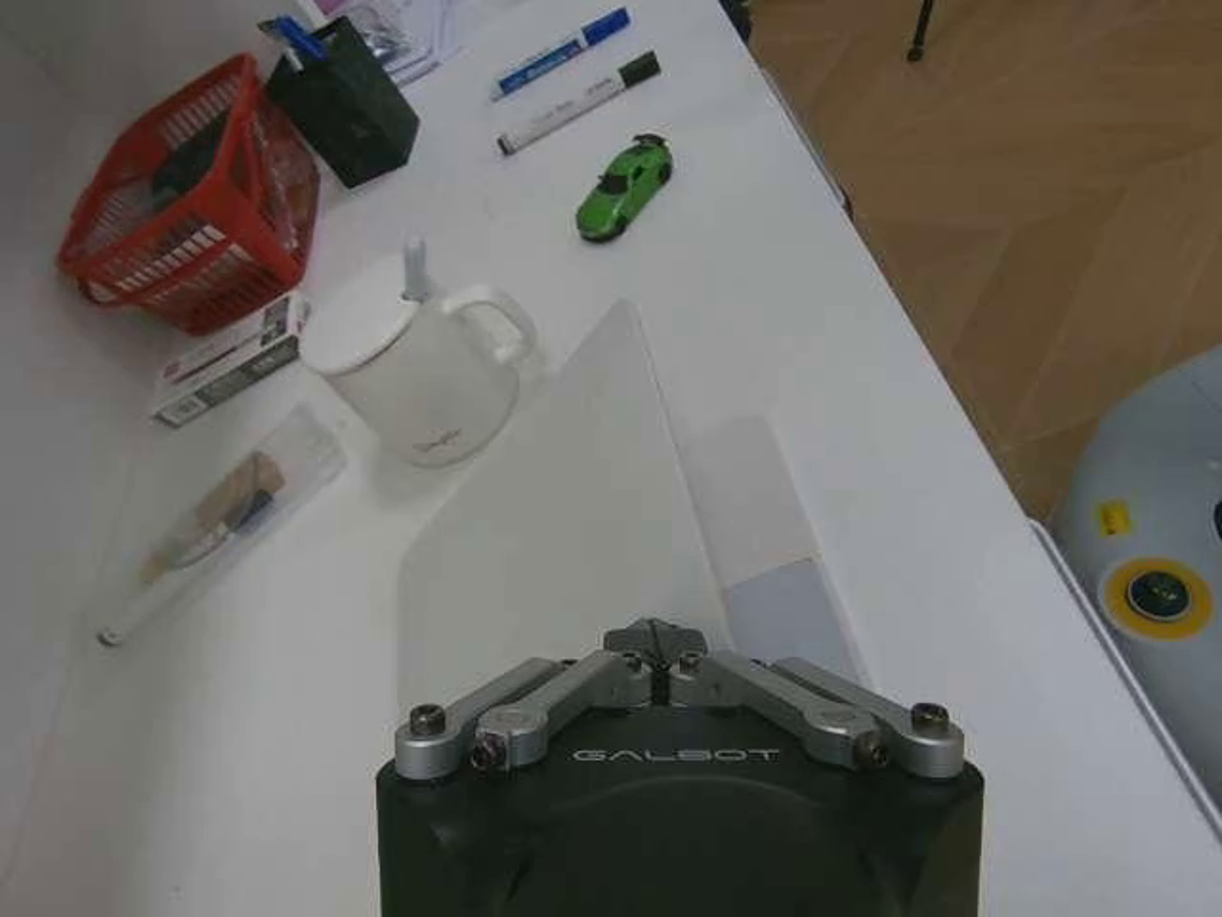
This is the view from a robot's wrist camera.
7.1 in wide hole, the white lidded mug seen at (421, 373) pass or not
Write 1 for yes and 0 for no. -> 1
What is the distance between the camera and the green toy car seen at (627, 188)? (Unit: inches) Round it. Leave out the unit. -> 19
